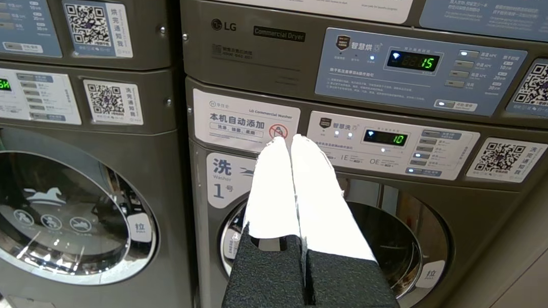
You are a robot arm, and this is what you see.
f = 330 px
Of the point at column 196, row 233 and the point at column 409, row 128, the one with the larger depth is the point at column 196, row 233.
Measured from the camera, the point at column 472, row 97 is 51.9 cm away.
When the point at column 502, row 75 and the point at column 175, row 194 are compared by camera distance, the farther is the point at column 175, row 194.
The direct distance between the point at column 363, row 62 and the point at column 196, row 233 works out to 58.2 cm.
